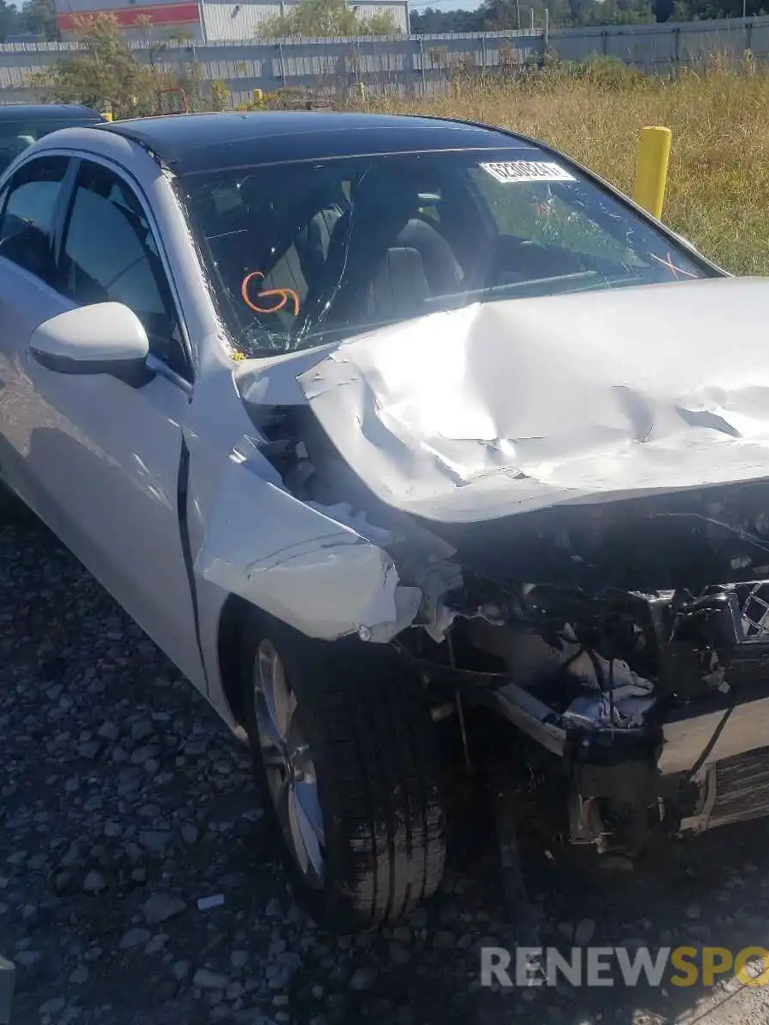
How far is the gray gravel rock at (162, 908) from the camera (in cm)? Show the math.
Edges: (142, 907), (187, 907)
True size ≈ 11.4 cm
Size in the image = 187 - 142 = 45 px
Focal length ≈ 1140 px
Depth = focal length × true size / size in the image = 1140 × 11.4 / 45 = 288.8 cm
